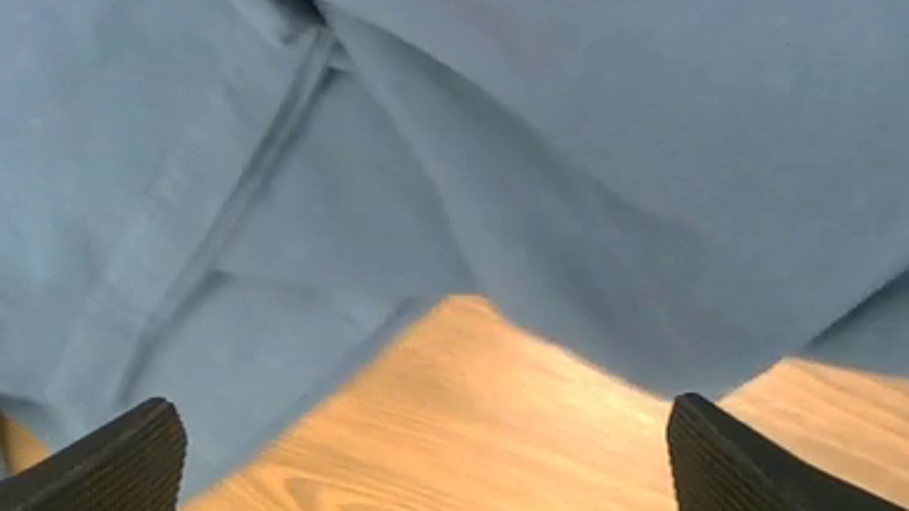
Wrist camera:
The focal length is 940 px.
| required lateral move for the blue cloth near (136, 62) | left |
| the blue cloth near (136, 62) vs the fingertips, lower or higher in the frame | higher |
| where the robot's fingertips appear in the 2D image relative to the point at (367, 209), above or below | below |
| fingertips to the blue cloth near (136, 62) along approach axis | 6.4 in |
